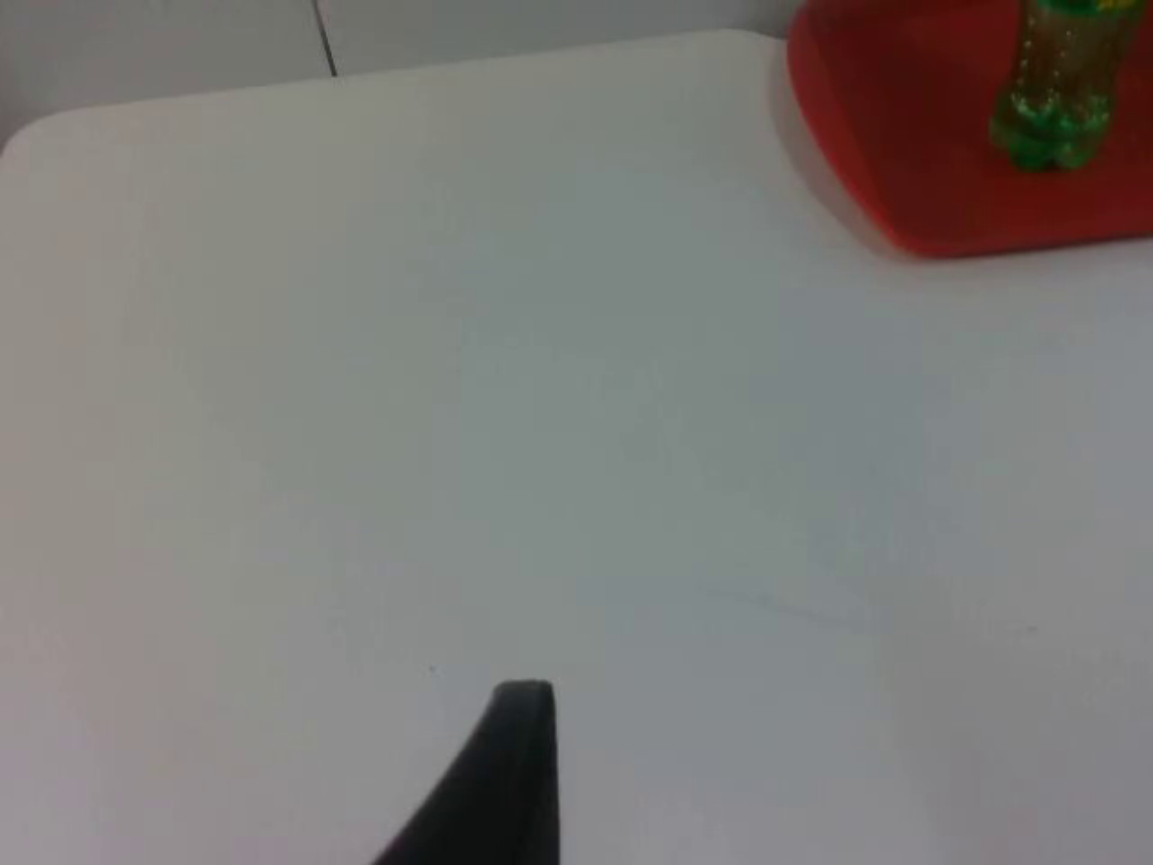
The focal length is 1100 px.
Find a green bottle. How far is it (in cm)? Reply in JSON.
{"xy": [1054, 107], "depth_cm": 58.7}
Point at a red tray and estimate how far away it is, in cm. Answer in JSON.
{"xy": [898, 80], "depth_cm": 68.8}
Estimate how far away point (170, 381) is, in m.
0.564
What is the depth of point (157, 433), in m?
0.541
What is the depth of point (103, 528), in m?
0.504
